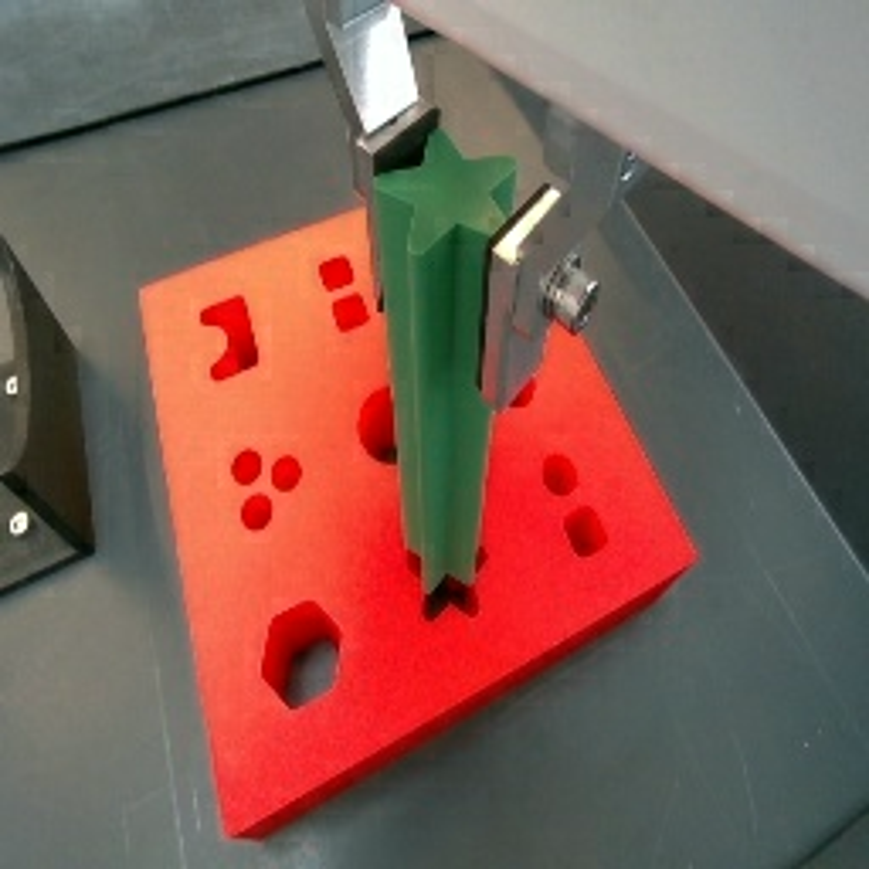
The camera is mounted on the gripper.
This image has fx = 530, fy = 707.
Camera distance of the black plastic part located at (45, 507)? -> approx. 25.8 centimeters
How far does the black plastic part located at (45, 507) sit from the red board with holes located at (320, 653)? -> approx. 14.6 centimeters
